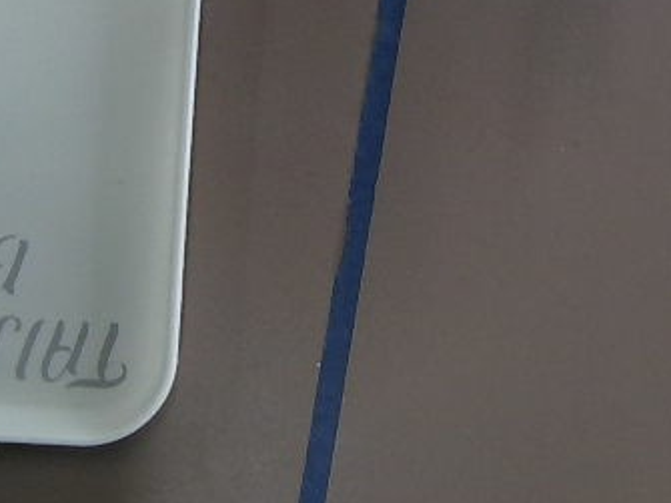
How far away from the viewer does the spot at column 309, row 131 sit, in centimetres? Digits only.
35.0
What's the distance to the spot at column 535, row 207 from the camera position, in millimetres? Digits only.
360
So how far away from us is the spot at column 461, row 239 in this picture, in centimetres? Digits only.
36.0
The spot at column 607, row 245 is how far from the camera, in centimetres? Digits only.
36.4
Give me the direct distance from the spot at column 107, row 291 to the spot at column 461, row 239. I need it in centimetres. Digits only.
13.7
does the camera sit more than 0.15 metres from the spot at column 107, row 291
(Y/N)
Y
